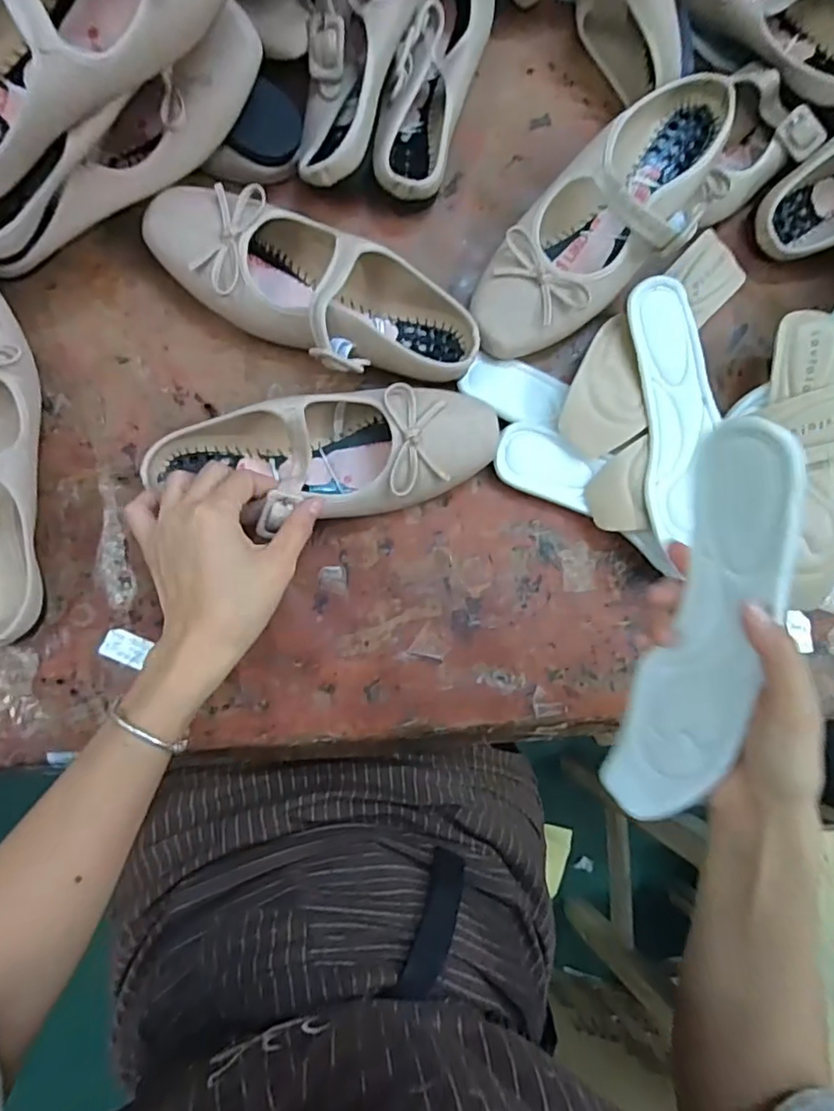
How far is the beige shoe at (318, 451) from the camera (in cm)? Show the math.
Opposite edges: (146, 488), (496, 414)
Physical size across the line of sight ≈ 25.0 cm
Apparent size = √((496 - 146)² + (488 - 414)²) = 358 px
Focal length ≈ 570 px
Depth = focal length · physical size / apparent size = 570 · 25.0 / 358 = 39.8 cm
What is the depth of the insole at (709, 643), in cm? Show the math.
Opposite edges: (776, 424), (653, 821)
Physical size across the line of sight ≈ 22.9 cm
Apparent size = √((776 - 653)² + (821 - 424)²) = 416 px
Depth = focal length · physical size / apparent size = 570 · 22.9 / 416 = 31.4 cm
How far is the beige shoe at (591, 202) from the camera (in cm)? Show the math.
Opposite edges: (736, 92), (481, 348)
Physical size across the line of sight ≈ 27.3 cm
Apparent size = √((736 - 481)² + (348 - 92)²) = 361 px
Depth = focal length · physical size / apparent size = 570 · 27.3 / 361 = 43.1 cm
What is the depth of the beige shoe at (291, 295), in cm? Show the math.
Opposite edges: (147, 206), (472, 363)
Physical size across the line of sight ≈ 25.7 cm
Apparent size = √((472 - 147)² + (363 - 206)²) = 361 px
Depth = focal length · physical size / apparent size = 570 · 25.7 / 361 = 40.6 cm
